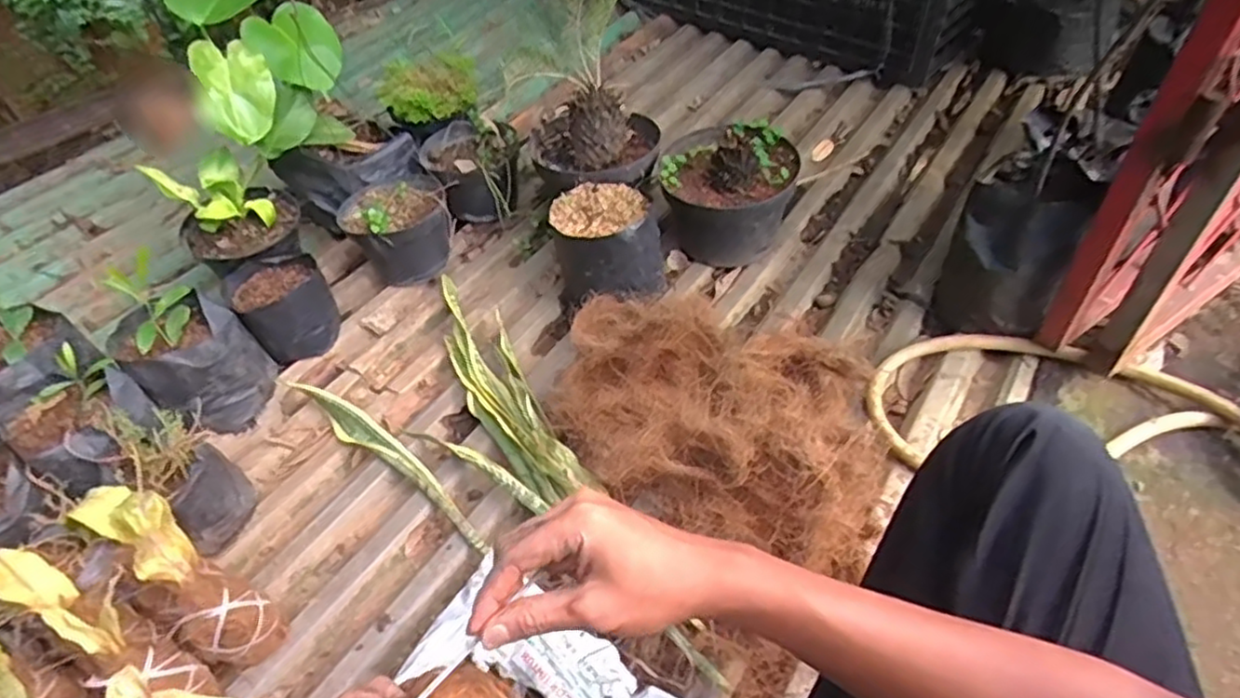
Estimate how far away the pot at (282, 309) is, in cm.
108.0
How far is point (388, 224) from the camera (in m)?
1.11
